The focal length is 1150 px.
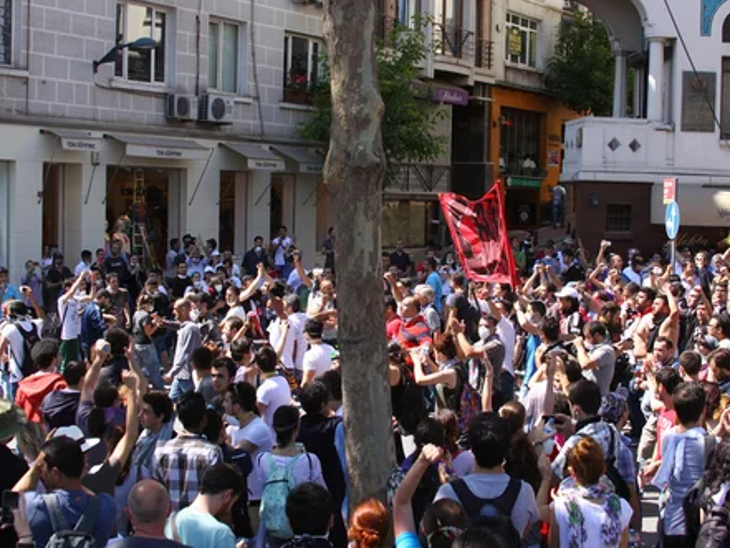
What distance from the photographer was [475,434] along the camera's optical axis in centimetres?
564

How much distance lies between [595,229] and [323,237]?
24.2 feet

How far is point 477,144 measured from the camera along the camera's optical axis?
1527 inches

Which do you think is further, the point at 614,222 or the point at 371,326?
the point at 614,222

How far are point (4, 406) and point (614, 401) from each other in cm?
450

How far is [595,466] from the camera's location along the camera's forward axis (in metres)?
5.65

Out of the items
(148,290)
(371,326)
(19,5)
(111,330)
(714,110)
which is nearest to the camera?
(371,326)

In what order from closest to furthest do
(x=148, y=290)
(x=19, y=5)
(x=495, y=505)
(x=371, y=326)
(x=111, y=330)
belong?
(x=495, y=505), (x=371, y=326), (x=111, y=330), (x=148, y=290), (x=19, y=5)

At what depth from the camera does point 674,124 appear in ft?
92.6

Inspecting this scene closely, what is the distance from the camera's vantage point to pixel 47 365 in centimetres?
902

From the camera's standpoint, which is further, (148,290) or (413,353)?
(148,290)

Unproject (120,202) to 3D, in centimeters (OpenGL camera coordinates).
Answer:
(-536, 156, -2540)

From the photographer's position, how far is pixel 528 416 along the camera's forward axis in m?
8.69

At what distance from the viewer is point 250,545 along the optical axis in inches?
255

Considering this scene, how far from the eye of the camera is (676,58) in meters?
28.1

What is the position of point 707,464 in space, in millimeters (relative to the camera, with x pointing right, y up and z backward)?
(1982, -1102, -6566)

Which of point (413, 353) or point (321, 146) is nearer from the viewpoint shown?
point (413, 353)

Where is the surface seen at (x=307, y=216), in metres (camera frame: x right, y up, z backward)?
(-1.51, 1.51, -30.06)

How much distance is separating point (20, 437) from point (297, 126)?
900 inches

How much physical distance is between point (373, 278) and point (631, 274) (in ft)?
39.3

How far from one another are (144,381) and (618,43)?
2526 centimetres

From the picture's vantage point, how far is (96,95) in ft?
79.0

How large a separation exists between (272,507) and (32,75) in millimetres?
18310
